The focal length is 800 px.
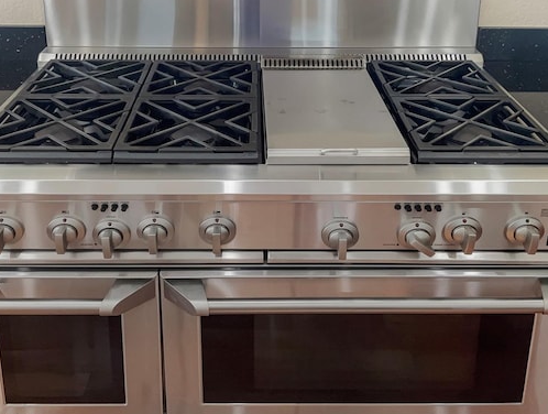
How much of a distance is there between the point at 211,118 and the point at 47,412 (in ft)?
2.31

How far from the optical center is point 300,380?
164 cm

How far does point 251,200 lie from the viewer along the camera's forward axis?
1.45 m

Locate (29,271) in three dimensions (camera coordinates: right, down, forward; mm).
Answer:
(-471, 124, 1519)

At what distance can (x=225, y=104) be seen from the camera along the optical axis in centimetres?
172

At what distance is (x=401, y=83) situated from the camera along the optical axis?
74.7 inches

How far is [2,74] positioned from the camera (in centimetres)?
206

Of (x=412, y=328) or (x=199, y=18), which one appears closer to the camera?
(x=412, y=328)

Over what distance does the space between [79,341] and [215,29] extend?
914 millimetres

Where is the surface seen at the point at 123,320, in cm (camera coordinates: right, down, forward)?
(-30, 22, 156)

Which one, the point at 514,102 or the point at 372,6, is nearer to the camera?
the point at 514,102

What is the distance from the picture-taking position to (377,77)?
1.93 metres

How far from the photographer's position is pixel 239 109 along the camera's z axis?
170 cm

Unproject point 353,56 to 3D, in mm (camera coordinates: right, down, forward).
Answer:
(205, -387, 2067)

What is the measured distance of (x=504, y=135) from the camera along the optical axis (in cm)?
159

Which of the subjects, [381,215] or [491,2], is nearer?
[381,215]

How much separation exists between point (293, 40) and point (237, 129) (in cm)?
59

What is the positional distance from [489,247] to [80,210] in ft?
2.51

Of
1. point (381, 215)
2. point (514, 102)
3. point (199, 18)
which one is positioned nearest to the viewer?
point (381, 215)

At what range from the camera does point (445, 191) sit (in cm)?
145

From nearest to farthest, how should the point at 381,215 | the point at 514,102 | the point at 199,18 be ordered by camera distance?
the point at 381,215 < the point at 514,102 < the point at 199,18

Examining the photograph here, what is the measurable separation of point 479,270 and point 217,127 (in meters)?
0.59

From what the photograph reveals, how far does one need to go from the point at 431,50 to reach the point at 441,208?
77cm
